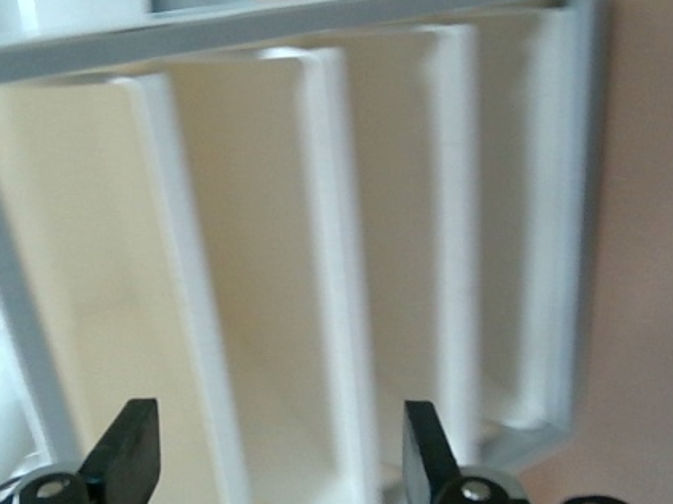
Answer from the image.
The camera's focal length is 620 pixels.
<question>How far off is point (667, 102) from whoever took this picture (centimetres)? Roughly is fine.</question>
<answer>29 centimetres</answer>
<question>how far is it point (318, 54) to point (525, 501)
(in centimetres) Roughly is fine.</question>
<answer>17 centimetres</answer>
<question>Does the camera see point (525, 501) from a shorter distance than point (501, 312)?</question>
<answer>yes</answer>
<question>Work out how far point (503, 261) is from the camera's viewpoint. (in centimetres) Roughly is fine.</question>
<answer>38 centimetres</answer>
<question>Checking: how far is point (318, 54) from my camera right now (centimetres)? Roughly is fine.</question>
<answer>23 centimetres</answer>
